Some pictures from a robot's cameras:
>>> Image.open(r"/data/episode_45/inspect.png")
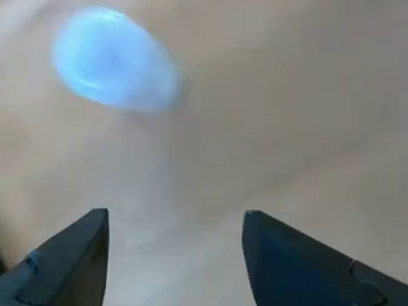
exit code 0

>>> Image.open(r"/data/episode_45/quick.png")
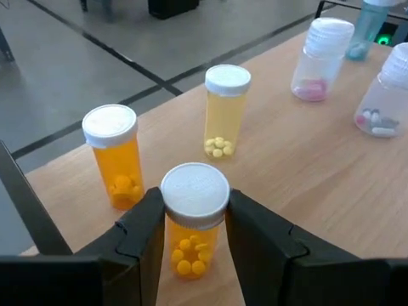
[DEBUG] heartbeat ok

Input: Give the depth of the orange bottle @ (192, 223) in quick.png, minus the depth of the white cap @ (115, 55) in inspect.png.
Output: -4.2 in
